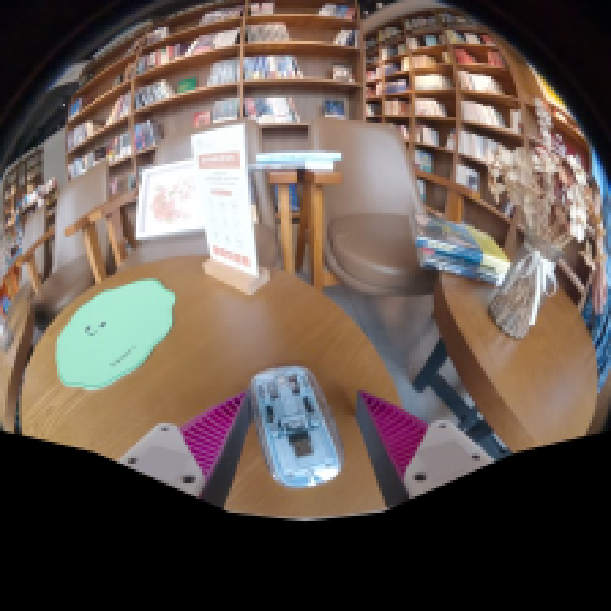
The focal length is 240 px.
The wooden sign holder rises 17 millimeters from the table.
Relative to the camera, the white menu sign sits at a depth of 229 millimeters.
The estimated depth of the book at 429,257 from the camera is 371 millimeters.
